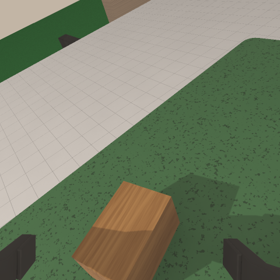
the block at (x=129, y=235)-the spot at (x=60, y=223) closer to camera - the block at (x=129, y=235)
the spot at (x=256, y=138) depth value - 194 mm
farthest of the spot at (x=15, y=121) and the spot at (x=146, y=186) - the spot at (x=15, y=121)
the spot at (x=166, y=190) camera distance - 182 mm
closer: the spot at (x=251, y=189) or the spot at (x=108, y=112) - the spot at (x=251, y=189)
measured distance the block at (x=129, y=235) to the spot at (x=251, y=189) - 84 mm
